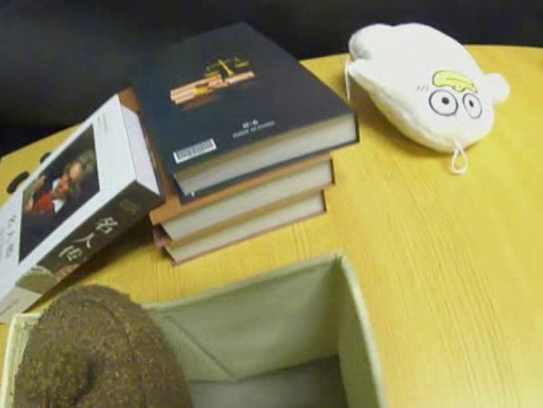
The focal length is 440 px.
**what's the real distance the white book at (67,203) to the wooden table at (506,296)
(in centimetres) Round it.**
It's about 44 cm.

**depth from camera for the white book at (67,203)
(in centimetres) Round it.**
About 42 cm from the camera.

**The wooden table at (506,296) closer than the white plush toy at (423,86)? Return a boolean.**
True

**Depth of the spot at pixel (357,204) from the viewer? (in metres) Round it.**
About 0.45 m from the camera.

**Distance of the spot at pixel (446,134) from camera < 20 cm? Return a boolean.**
False

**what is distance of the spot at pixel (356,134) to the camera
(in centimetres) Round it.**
Somewhere near 38 cm.

